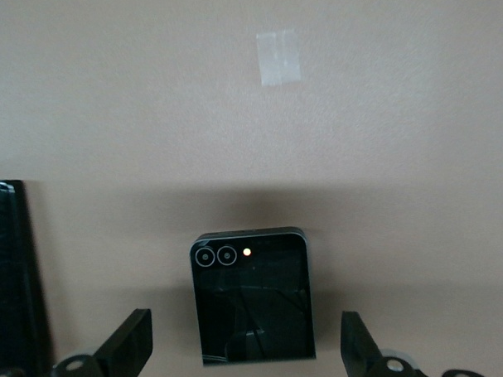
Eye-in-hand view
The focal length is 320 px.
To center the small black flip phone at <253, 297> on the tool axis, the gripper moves 2 millimeters to the right and 2 millimeters up.
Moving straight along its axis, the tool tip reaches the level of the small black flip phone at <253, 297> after 22 millimeters.
